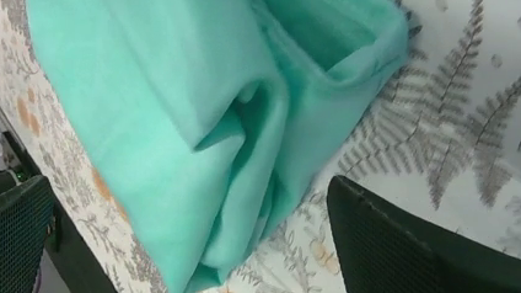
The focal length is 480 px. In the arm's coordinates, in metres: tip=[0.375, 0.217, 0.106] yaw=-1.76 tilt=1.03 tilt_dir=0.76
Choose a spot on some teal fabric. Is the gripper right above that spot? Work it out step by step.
Teal fabric: pixel (213, 59)
Where the gripper would land: (333, 136)
Gap right in the image: about -0.021 m
Gap up in the image: about 0.032 m
Image right, in the arm's axes = (cos(yaw), sin(yaw)) = (cos(-1.76), sin(-1.76)) = (-0.188, -0.982)
Image up, in the arm's axes = (-sin(yaw), cos(yaw)) = (0.982, -0.188)
Move = gap right * image right + gap up * image up = -0.021 * (-0.188, -0.982) + 0.032 * (0.982, -0.188) = (0.035, 0.015) m
Target = tip + move = (0.375, 0.217) + (0.035, 0.015) = (0.410, 0.232) m
Length of the move = sqrt(0.035^2 + 0.015^2) = 0.038 m
Lined up (within 0.02 m)? 0.038 >= 0.02, so no
